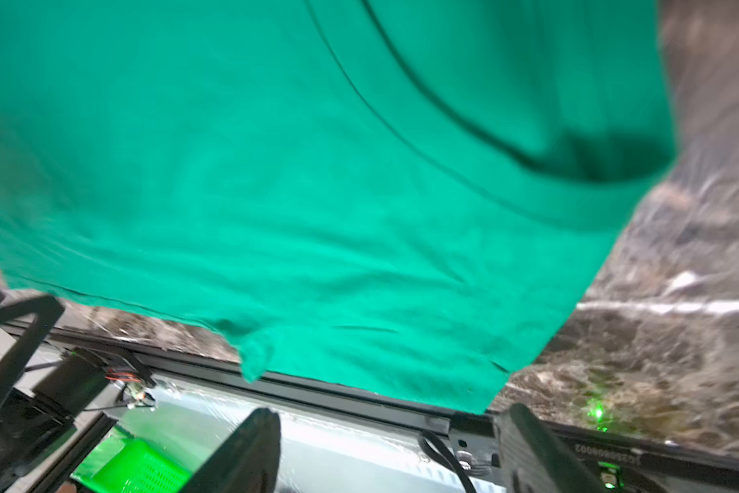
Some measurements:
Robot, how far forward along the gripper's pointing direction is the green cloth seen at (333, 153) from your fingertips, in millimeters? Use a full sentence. The approach depth from the fingertips to the green cloth seen at (333, 153) is about 83 millimeters.
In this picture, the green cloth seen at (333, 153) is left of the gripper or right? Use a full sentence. To bring the tool in line with the green cloth seen at (333, 153), nudge it left.
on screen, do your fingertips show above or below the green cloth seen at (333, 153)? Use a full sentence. The fingertips appear below the green cloth seen at (333, 153) in the picture.
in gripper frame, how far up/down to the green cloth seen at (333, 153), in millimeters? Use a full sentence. The TCP, moving up or down in gripper coordinates to center on the green cloth seen at (333, 153), needs to go 53 millimeters up.
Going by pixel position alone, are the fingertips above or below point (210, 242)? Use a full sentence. The fingertips appear below point (210, 242) in the image.
